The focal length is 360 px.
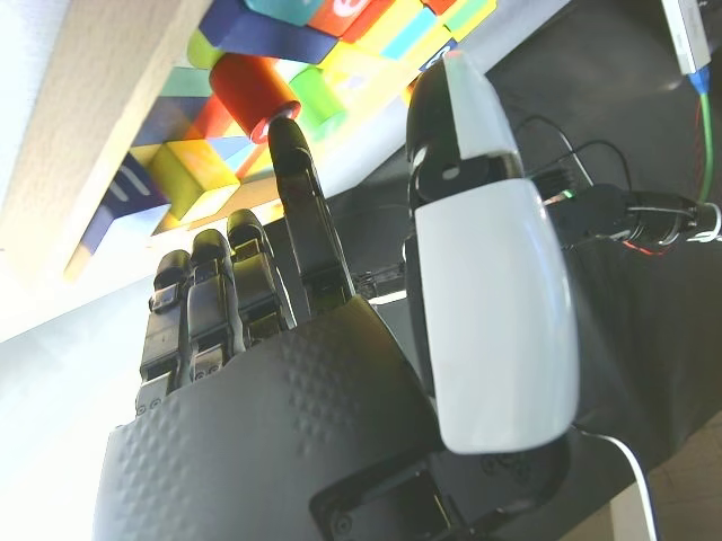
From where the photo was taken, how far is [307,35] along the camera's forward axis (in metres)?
0.118

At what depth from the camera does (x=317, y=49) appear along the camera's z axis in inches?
5.02

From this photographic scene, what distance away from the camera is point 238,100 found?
0.431 feet

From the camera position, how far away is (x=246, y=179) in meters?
0.242

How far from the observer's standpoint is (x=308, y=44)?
4.79 inches

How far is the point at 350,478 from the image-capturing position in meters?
0.063
